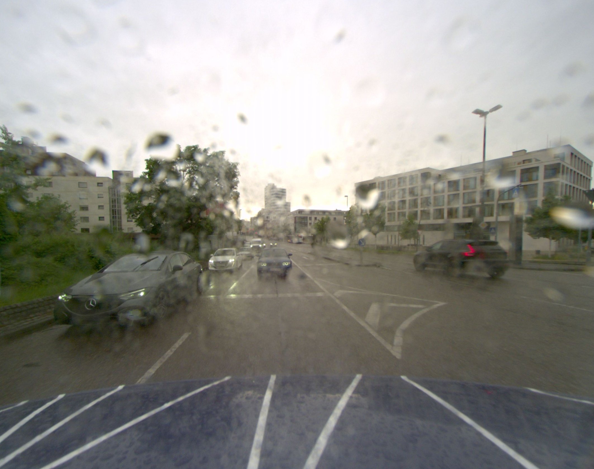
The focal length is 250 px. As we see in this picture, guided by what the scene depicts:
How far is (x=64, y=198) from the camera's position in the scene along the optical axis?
5484 cm

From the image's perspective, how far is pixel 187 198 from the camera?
17798 millimetres

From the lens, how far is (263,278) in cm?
1254

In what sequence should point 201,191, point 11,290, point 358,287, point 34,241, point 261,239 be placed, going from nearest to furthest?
point 11,290 → point 358,287 → point 34,241 → point 201,191 → point 261,239

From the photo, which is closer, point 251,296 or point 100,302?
point 100,302

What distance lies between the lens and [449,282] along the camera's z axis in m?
10.7

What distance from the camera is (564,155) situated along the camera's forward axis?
188ft

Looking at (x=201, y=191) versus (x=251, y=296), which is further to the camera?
(x=201, y=191)

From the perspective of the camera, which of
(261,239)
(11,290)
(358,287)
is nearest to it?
(11,290)

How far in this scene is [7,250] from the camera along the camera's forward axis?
6754 millimetres

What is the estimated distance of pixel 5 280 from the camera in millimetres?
6112

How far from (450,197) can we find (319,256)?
175ft

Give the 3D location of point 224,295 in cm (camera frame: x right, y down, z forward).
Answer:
(-252, 209, 837)

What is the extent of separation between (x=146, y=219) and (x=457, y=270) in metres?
23.3

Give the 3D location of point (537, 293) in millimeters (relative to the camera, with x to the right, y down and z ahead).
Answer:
(7344, 1863, 8489)

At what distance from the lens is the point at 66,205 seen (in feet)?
155

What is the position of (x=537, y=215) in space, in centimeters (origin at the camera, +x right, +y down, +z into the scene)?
(2566, -193, 3009)

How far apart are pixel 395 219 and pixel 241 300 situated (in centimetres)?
7690

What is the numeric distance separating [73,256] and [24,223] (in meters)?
3.91

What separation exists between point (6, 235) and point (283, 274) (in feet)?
33.6

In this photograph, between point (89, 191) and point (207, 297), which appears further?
point (89, 191)

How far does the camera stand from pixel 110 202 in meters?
57.6

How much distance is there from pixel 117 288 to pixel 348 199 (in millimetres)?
46648
